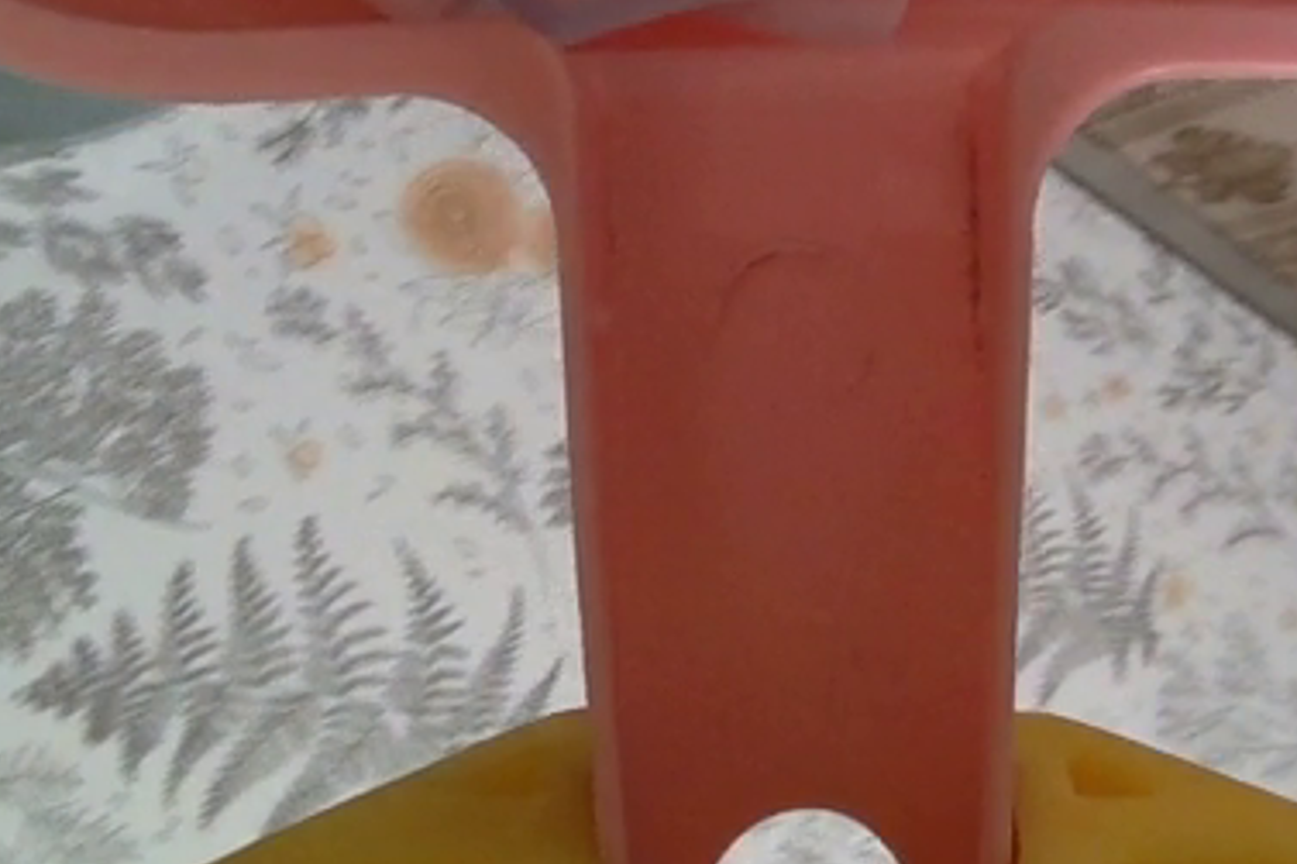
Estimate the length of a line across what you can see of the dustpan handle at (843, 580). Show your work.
Real size ≈ 2.4 cm
Edges: (583, 580), (1013, 580)
Size in pixels = 1013 - 583 = 430 px
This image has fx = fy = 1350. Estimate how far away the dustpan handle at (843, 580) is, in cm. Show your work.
Distance = focal length × real size / size in pixels = 1350 × 2.4 / 430 = 7.5 cm
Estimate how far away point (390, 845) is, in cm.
7.4
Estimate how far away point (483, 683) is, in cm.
43.5
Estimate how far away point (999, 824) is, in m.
0.08
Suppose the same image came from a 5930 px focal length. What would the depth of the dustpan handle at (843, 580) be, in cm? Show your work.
Distance = focal length × real size / size in pixels = 5930 × 2.4 / 430 = 33.1 cm
